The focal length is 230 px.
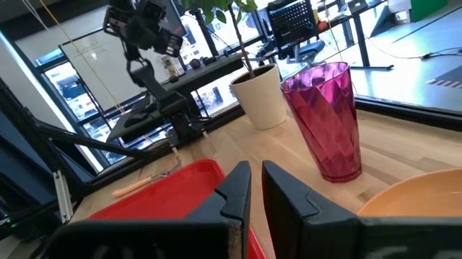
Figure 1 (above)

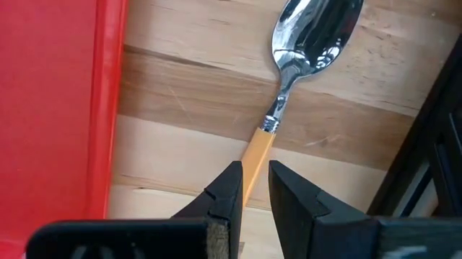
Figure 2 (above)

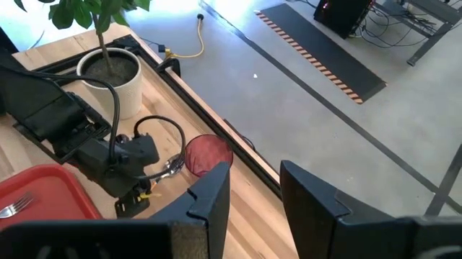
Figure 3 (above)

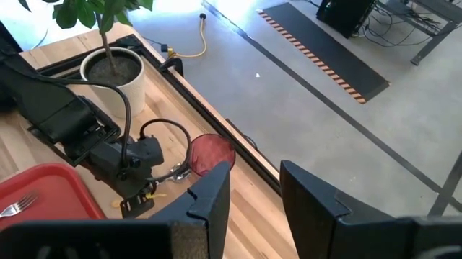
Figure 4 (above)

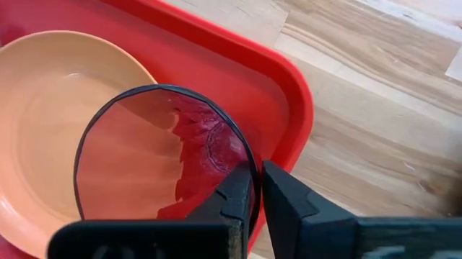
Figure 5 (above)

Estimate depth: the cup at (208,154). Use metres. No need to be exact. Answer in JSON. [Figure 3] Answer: {"answer_m": 0.4}
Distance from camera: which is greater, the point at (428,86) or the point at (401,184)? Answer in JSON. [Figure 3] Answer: {"answer": "point at (428,86)"}
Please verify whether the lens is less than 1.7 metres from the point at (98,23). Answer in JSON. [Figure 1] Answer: {"answer": false}
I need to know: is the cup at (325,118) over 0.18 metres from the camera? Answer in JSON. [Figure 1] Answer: {"answer": true}
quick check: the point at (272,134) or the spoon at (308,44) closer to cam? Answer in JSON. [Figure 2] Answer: {"answer": "spoon at (308,44)"}
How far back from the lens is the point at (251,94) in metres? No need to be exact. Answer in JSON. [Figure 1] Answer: {"answer_m": 0.6}
